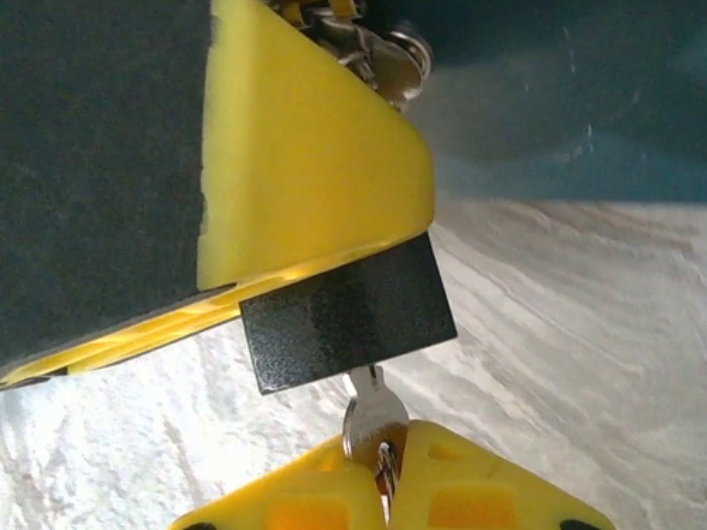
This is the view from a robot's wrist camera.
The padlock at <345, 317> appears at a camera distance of 3.0 in.
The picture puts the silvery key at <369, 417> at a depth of 3.3 in.
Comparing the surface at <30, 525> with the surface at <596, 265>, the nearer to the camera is the surface at <596, 265>.
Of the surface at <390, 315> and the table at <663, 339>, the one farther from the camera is the table at <663, 339>.
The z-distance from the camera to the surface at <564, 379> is 5.0 in.
